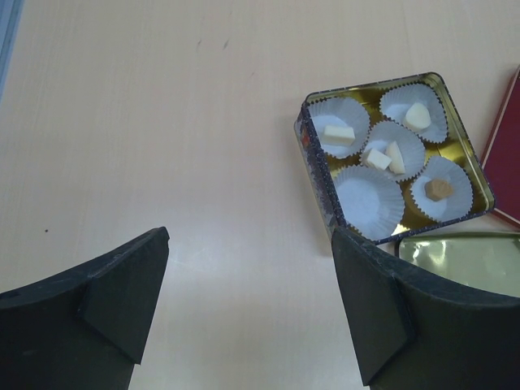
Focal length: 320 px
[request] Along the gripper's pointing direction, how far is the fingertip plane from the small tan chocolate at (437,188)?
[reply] 15.4 centimetres
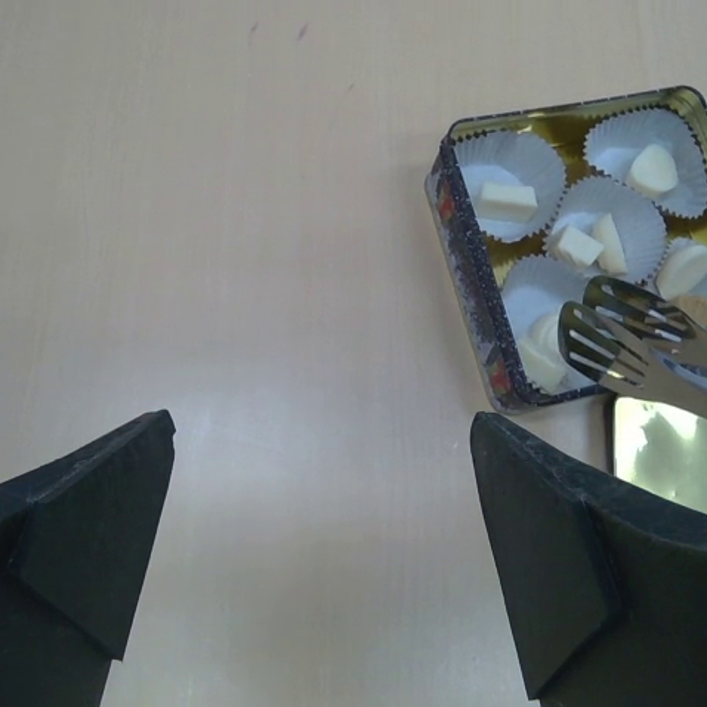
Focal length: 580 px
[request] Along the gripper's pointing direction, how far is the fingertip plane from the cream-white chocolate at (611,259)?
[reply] 18.9 centimetres
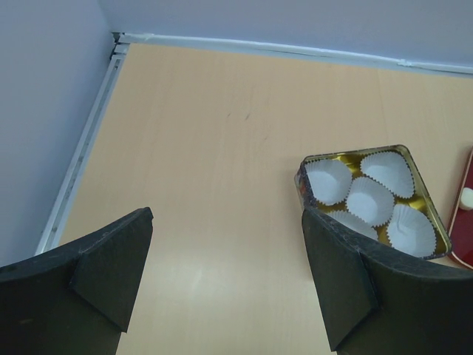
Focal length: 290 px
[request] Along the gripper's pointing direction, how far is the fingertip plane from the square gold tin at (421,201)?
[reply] 16.0 centimetres
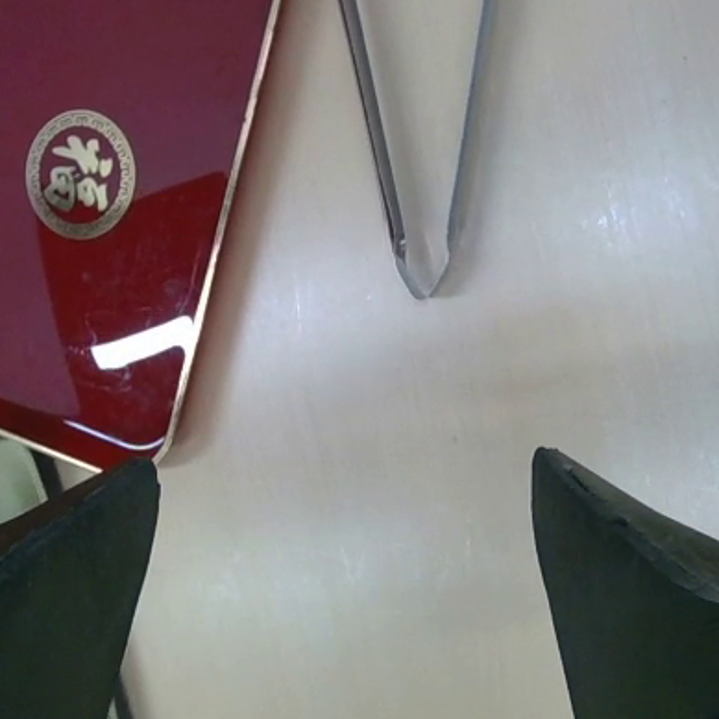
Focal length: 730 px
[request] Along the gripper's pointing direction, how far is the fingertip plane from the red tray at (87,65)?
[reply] 22.2 centimetres
